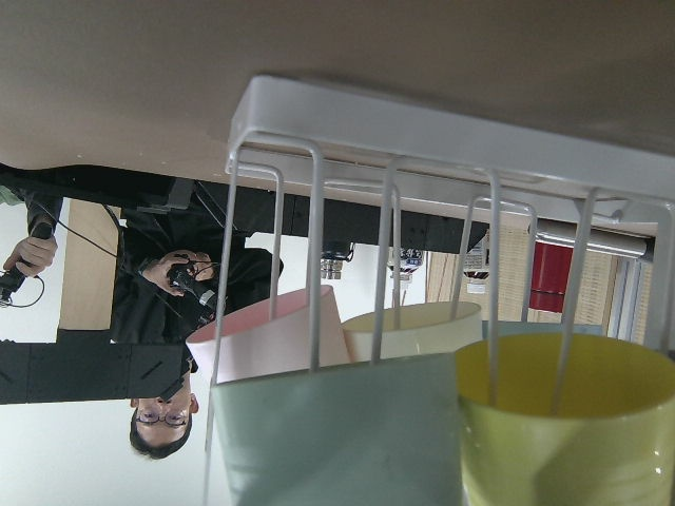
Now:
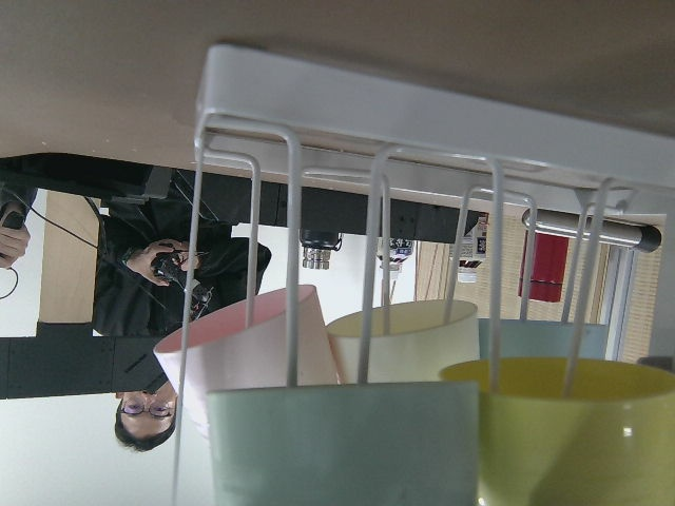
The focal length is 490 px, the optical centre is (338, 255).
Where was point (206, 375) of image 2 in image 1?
[234, 363]
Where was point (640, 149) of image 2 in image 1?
[618, 161]
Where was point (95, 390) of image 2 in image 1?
[111, 396]
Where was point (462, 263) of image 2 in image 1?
[471, 274]
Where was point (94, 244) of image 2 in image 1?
[113, 253]
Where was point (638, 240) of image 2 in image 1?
[642, 252]
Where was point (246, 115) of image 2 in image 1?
[281, 132]
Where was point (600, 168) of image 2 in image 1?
[582, 177]
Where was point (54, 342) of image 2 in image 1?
[73, 348]
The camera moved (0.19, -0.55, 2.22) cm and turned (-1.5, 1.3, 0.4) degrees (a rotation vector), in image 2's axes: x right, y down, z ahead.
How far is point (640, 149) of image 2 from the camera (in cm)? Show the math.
Match in image 1: (618, 161)
Lens distortion: small
Corrected for the turn = (618, 161) rotated by (1.5, -1.3, -0.4) degrees = (604, 147)
Parallax in x = 604 - 640 = -36 px
Pixels from centre = 604 - 338 = 266 px
Depth = (focal length × move right - pixels from centre × move ahead) / parallax = (490 × 0.19 - 266 × 2.22) / (-36) = (93.1 - 590.52) / (-36) = -497.42 / (-36) = 13.8 cm
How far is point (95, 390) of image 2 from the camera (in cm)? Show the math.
Match in image 1: (111, 396)
Lens distortion: small
Corrected for the turn = (111, 396) rotated by (1.5, -1.3, -0.4) degrees = (100, 385)
Parallax in x = 100 - 95 = 5 px, too small to triangulate
Depth ≈ 102.1 cm
